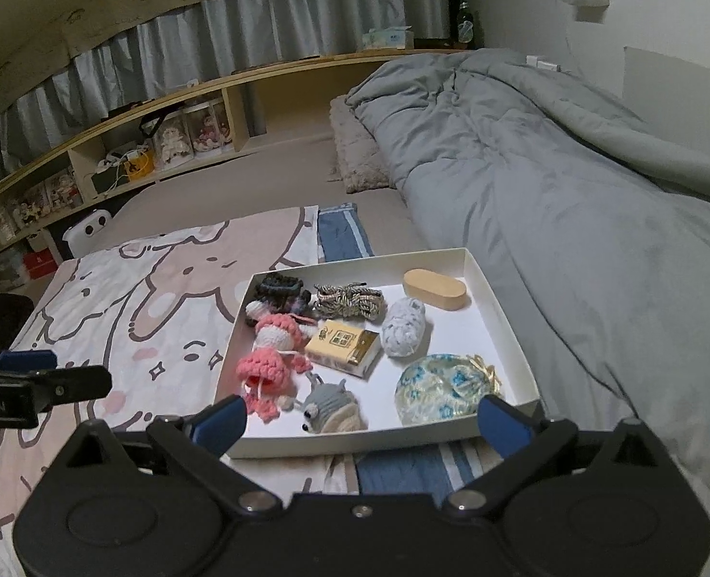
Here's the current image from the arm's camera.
Is the camera more than 1 m away from the shallow white cardboard box at (490, 319)? (yes/no)

no

Distance, pixel (361, 248) to the shallow white cardboard box at (490, 319)? Answer in m.

0.278 m

Checking: how far is pixel (262, 77) from my camera right now? Answer in m.

1.027 m

how far away is pixel (94, 282) from the camera in this shot
Answer in m.

0.659 m

What's the depth to pixel (149, 171)? Answer in m.

1.223 m

Pixel (131, 320) is how far from the camera? Answer in m.

0.539 m

camera to pixel (604, 360) distance pls
Answer in m.

0.250 m

how far away is pixel (94, 282) from pixel (509, 242)
Answer in m.

0.825 m

